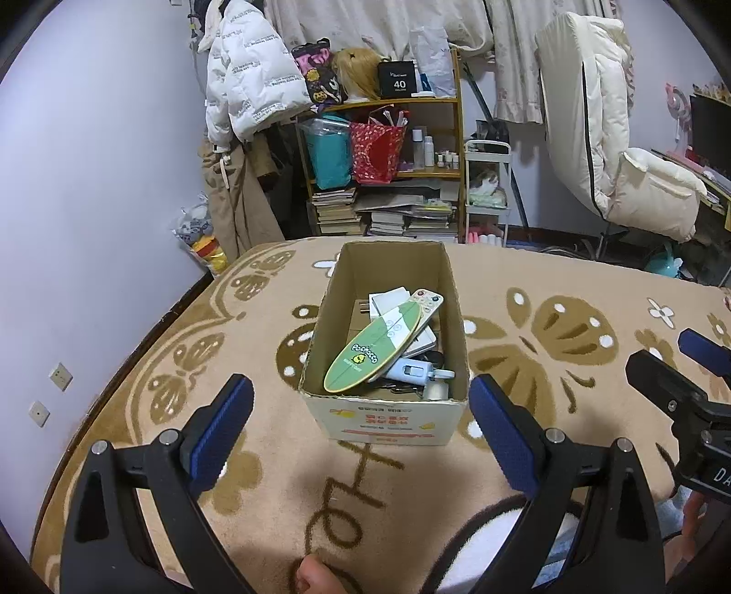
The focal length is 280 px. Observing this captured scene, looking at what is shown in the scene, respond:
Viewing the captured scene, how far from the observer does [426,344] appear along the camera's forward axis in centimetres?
32.0

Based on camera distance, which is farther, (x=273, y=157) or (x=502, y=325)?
(x=273, y=157)

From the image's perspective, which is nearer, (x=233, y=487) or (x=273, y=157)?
(x=233, y=487)

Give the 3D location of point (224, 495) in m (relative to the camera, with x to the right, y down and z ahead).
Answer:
(-0.152, 0.217, 0.227)

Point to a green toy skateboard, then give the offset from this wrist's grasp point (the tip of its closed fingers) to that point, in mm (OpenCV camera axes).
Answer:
[371,348], offset (11, 18, 163)

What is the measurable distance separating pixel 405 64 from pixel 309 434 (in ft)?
3.867

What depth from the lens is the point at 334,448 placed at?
0.899ft

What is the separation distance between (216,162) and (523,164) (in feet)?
4.580

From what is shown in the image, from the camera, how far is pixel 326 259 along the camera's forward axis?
57.4cm

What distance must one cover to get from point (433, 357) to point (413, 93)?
0.994 metres

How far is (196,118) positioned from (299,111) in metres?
0.722

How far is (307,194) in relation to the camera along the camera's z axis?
122.2cm

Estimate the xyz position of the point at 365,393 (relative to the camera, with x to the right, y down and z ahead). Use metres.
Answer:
(0.005, 0.112, 0.322)

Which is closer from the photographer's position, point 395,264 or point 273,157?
point 395,264

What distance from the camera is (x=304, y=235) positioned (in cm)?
134.3

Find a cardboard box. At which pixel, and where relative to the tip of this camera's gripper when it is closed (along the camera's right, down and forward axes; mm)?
(389, 418), offset (24, 68, 95)

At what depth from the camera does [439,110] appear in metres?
1.016

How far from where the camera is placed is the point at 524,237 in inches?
51.48

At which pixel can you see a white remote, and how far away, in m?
[427,304], 0.332 m

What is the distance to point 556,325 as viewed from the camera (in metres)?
0.358
